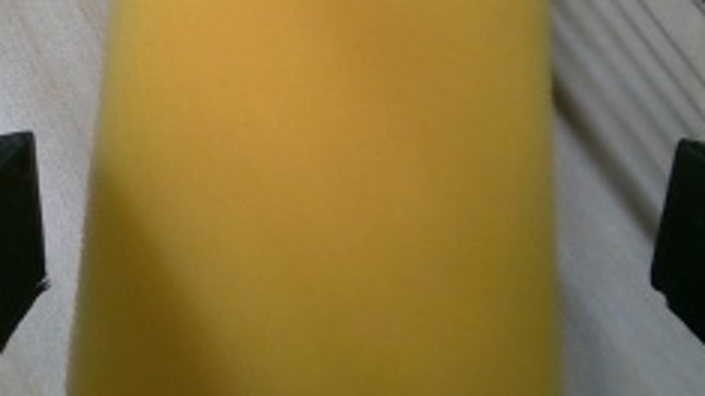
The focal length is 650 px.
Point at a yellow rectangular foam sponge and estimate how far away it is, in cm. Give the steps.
Location: (319, 184)
Edge pixels: (94, 169), (550, 169)
Span in pixels = 550 - 94 = 456 px
True span ≈ 6.9 cm
Depth = focal length * true span / span in pixels = 650 * 6.9 / 456 = 9.8 cm
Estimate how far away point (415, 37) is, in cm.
10.1
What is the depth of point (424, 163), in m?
0.097
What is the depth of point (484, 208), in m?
0.095
